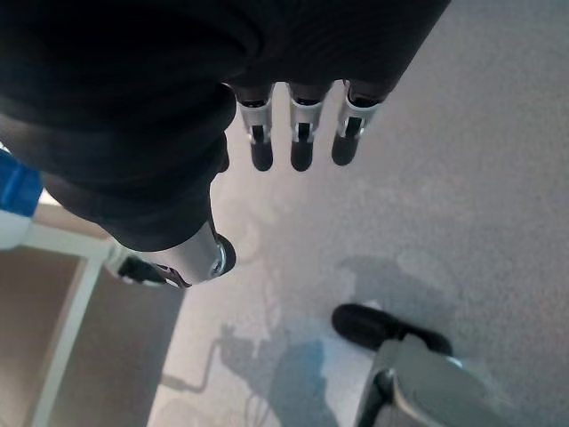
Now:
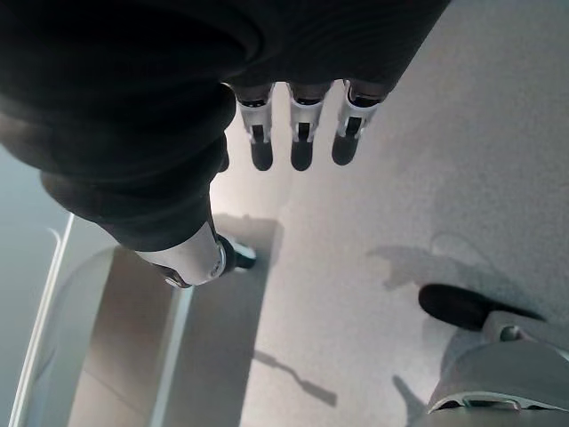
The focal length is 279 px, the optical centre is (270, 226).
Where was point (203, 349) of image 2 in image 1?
[106, 371]
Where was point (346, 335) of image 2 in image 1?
[259, 356]
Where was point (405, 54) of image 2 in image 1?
on the gripper
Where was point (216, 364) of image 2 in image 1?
[119, 389]
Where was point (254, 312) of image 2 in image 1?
[167, 330]
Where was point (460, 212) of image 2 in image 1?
[373, 231]
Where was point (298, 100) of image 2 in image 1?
on the gripper
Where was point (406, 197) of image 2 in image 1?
[326, 214]
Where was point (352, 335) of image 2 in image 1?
[265, 356]
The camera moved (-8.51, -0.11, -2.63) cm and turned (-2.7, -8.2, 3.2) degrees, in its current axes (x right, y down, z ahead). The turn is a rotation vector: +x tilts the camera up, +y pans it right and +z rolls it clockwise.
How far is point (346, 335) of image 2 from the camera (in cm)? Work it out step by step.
Match in image 1: (259, 356)
Lens distortion: small
Corrected for the turn = (259, 356) rotated by (2.7, 8.2, -3.2) degrees = (306, 340)
Parallax in x = 306 - 346 = -40 px
Pixels from centre = 306 - 270 = 36 px
Depth = (focal length · move right - pixels from centre · move ahead) / parallax = (279 · (-8.51) - 36 · (-2.63)) / (-40) = (-2374.29 - (-94.68)) / (-40) = -2279.61 / (-40) = 57.0 cm
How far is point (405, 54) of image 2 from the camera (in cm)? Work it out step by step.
Match in image 1: it moves with the camera, so can't triangulate
Estimated depth ≈ 6.8 cm
